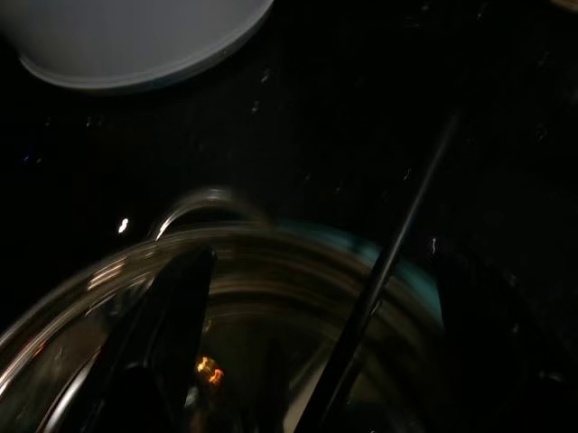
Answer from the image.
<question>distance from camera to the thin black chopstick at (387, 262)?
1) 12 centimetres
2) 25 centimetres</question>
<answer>1</answer>
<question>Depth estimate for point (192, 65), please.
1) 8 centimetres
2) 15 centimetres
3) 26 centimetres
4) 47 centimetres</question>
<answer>3</answer>
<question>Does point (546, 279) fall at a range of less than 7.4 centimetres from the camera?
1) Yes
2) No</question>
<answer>2</answer>
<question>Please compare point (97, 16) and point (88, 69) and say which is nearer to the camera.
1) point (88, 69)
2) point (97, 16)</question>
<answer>2</answer>
